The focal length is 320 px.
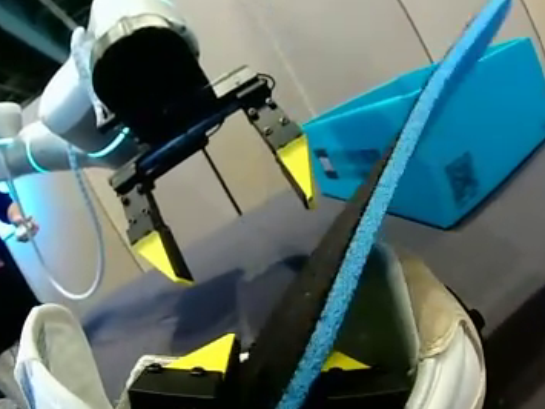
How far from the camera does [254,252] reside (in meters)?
0.535

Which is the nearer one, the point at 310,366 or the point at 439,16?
the point at 310,366

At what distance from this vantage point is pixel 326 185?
1.929 ft

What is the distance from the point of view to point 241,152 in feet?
5.326

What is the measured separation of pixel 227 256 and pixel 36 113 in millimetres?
1842

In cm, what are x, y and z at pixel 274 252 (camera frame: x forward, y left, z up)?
(48.9, -0.2, -7.4)

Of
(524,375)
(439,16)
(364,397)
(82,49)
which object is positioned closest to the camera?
(364,397)

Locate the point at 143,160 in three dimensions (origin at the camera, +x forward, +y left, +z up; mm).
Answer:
(223, 94, 33)

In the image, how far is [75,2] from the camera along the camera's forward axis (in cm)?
397.3

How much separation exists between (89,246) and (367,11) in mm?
2137

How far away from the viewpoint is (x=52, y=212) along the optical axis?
5.221ft

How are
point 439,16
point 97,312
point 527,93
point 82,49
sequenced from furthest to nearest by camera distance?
point 439,16 → point 97,312 → point 527,93 → point 82,49

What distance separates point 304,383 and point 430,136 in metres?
0.272

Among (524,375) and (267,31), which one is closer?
(524,375)

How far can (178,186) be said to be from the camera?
1602 millimetres

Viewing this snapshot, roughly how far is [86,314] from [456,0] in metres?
2.312

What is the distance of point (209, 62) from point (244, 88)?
4.979 ft

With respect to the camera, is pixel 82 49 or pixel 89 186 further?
pixel 89 186

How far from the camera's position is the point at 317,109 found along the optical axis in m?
1.766

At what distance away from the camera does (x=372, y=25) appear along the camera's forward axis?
1.610 meters

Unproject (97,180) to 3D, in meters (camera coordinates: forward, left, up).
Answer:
(1.692, 1.020, 0.148)

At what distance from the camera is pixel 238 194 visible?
162.0 cm

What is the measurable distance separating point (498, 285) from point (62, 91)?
0.453m
